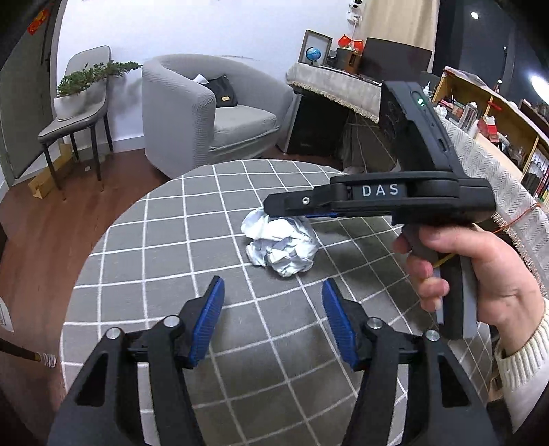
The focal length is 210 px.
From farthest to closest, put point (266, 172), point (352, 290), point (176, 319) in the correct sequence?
1. point (266, 172)
2. point (352, 290)
3. point (176, 319)

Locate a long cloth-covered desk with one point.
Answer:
[480, 154]

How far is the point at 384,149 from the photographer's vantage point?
3.916ft

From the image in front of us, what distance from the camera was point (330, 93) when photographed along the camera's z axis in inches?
39.90

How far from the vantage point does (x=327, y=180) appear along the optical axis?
296mm

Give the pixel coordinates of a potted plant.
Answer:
[79,103]

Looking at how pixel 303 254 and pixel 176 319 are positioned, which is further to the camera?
pixel 303 254

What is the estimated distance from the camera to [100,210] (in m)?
0.786

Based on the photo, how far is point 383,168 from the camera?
123.9cm

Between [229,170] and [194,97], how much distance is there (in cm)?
49.8

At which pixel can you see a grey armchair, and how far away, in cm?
(213,113), 63.7 cm

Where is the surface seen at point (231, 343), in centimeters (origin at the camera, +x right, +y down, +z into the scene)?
(-2.7, 7.7, 12.3)

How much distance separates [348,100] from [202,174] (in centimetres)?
102.9

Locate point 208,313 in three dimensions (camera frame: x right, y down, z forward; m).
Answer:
(-0.029, 0.039, 0.088)

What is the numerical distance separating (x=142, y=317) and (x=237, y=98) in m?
1.285

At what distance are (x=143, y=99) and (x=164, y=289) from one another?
999 mm

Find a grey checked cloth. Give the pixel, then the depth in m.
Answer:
[164, 247], 0.162 m

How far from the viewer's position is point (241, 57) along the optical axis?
107.0cm

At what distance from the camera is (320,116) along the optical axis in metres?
1.352

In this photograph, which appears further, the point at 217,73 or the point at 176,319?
the point at 217,73

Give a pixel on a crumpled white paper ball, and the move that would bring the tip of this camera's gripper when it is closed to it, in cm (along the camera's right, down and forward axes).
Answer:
(281, 244), offset (0.6, -2.3, 2.0)

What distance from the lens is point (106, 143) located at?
1046 mm
